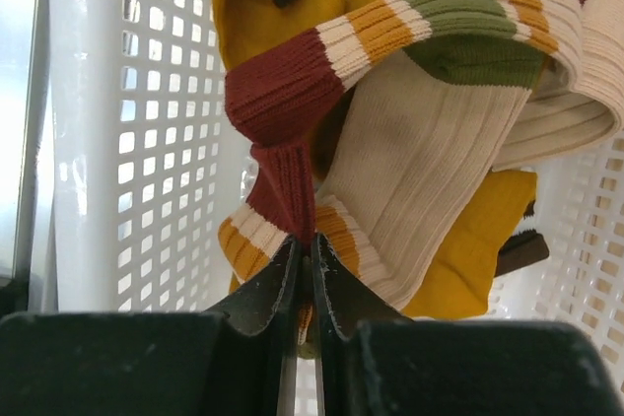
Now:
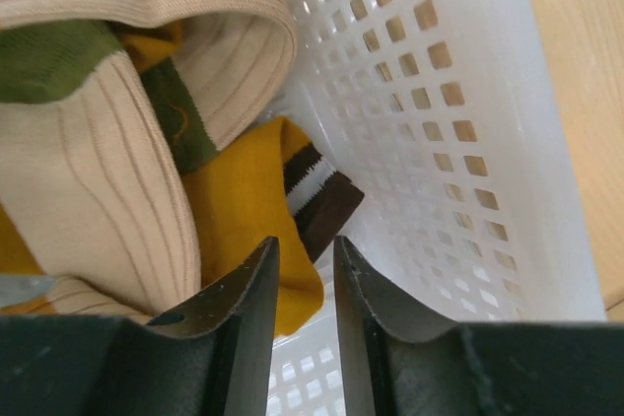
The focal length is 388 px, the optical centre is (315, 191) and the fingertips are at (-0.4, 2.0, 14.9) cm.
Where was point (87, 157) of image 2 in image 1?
[445, 132]
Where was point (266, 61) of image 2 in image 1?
[564, 137]
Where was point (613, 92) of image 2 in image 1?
out of view
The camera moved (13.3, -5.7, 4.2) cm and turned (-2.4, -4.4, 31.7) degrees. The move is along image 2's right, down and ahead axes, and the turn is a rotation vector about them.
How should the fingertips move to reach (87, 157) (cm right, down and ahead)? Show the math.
Match in image 1: (445, 132)
Lens distortion: small
Without the rotation = (445, 132) rotated by (2.4, 4.4, -31.7) degrees = (422, 44)
Disparity in x = 422 - 87 = 335 px
Pixels from centre = 422 - 315 = 107 px
Depth = (focal length * move right - pixels from centre * move ahead) / disparity = (388 * 13.3 - 107 * 4.2) / 335 = (5160.4 - 449.4) / 335 = 4711 / 335 = 14.1 cm
Right of the camera = (x - centre x) * depth / focal length = (87 - 315) * 14.1 / 388 = -8.3 cm
Down from the camera = (y - centre y) * depth / focal length = (157 - 191) * 14.1 / 388 = -1.2 cm
From the fingertips = (right, down, depth) - fingertips = (-8.3, -1.2, 14.1) - (-0.4, 2.0, 14.9) = (-7.9, -3.2, -0.8) cm
Between the fingers? no
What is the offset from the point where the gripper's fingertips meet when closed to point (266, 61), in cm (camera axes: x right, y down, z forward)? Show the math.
Match in image 1: (564, 137)
Lens distortion: small
Without the rotation = (564, 137) rotated by (2.4, 4.4, -31.7) degrees = (535, -21)
Disparity in x = 535 - 266 = 269 px
Pixels from centre = 535 - 315 = 220 px
Depth = (focal length * move right - pixels from centre * move ahead) / disparity = (388 * 13.3 - 220 * 4.2) / 269 = (5160.4 - 924) / 269 = 4236.4 / 269 = 15.7 cm
Right of the camera = (x - centre x) * depth / focal length = (266 - 315) * 15.7 / 388 = -2.0 cm
Down from the camera = (y - centre y) * depth / focal length = (61 - 191) * 15.7 / 388 = -5.3 cm
From the fingertips = (right, down, depth) - fingertips = (-2.0, -5.3, 15.7) - (-0.4, 2.0, 14.9) = (-1.6, -7.3, 0.8) cm
Between the fingers? no
